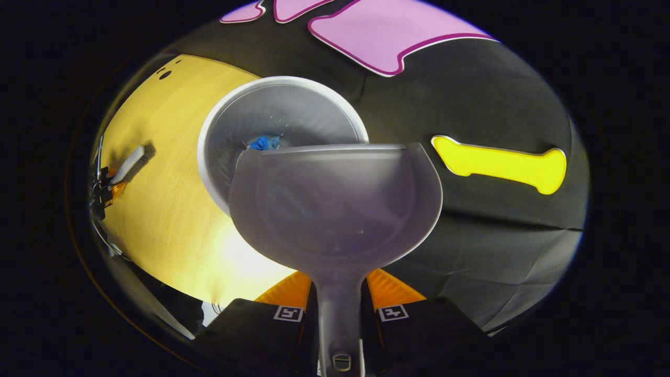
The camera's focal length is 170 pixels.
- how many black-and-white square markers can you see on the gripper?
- There are two square markers on the gripper.
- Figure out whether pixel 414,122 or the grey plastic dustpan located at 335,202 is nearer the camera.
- The grey plastic dustpan located at 335,202.
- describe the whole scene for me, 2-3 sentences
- A wide, fisheye-style view shows a gripper at the bottom holding a grey scoop by its handle, with its pan overlapping a round pale-rimmed dish. The dish has a small bit of material in it and sits partly over a light wood surface on the left. Behind is a dark cloth-like backdrop with pink and yellow shapes on it.
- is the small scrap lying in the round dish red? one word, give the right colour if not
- Blue
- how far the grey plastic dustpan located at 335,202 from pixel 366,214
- 3.5 centimetres.
